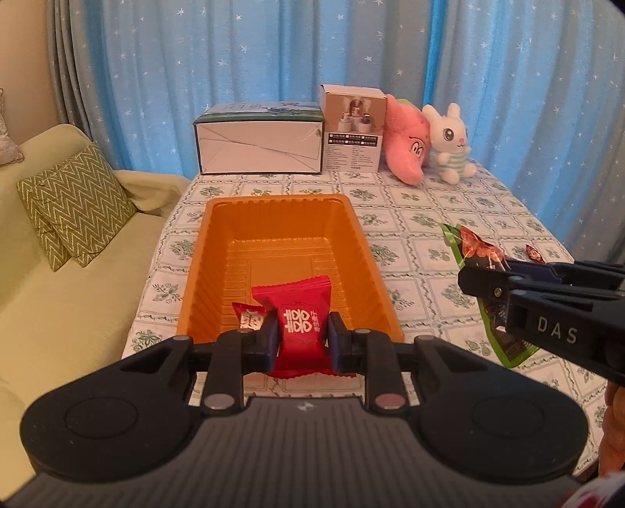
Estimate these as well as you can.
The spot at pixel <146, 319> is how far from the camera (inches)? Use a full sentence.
The camera sees the spot at pixel <146, 319> at a depth of 12.8 in.
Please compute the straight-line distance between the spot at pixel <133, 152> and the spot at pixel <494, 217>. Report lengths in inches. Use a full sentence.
The real-world distance between the spot at pixel <133, 152> and the spot at pixel <494, 217> is approximately 53.6 in.
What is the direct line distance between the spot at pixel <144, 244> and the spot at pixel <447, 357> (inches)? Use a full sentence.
Measured in 3D, the distance from the spot at pixel <144, 244> to the spot at pixel <447, 357> is 42.3 in.
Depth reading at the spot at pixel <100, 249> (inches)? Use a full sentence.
Measured from the camera, the spot at pixel <100, 249> is 35.4 in away.
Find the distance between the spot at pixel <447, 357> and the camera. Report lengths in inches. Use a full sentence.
The camera depth at the spot at pixel <447, 357> is 3.2 in.
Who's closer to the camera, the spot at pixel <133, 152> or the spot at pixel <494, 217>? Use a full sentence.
In the comparison between the spot at pixel <133, 152> and the spot at pixel <494, 217>, the closer to the camera is the spot at pixel <494, 217>.
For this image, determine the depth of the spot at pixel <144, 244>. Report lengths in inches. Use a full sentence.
The distance from the camera to the spot at pixel <144, 244> is 37.4 in.
